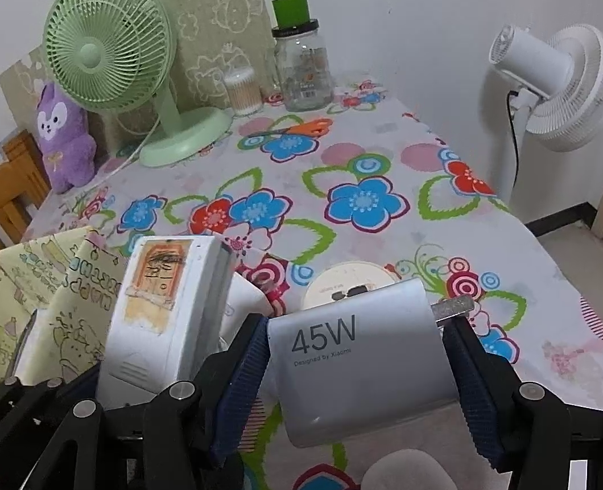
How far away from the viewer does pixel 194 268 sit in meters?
0.122

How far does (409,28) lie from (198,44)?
41.3 centimetres

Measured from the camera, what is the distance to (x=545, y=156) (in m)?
0.845

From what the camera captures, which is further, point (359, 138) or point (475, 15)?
point (475, 15)

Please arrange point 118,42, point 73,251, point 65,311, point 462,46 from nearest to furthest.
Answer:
point 65,311 < point 73,251 < point 118,42 < point 462,46

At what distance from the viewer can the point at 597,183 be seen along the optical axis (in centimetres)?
92.6

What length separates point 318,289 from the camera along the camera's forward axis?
0.264 meters

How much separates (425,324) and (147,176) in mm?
510

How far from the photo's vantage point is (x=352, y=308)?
0.367 ft

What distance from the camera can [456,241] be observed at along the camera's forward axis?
274 mm

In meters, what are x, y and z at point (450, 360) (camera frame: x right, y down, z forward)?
(0.045, 0.037, 0.098)

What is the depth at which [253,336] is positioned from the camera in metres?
0.107

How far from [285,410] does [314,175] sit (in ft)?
1.048

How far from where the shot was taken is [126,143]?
25.55 inches

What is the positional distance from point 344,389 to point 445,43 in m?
0.741

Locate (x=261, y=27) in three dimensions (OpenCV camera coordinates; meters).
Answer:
(-0.088, -0.395, 0.551)

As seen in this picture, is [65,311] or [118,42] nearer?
[65,311]

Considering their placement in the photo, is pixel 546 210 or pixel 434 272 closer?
pixel 434 272

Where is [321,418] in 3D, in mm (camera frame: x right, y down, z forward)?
(5, 52, 96)

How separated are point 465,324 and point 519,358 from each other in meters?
0.134

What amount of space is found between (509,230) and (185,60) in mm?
606

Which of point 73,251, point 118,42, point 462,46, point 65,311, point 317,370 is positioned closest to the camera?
point 317,370

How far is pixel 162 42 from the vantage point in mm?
371
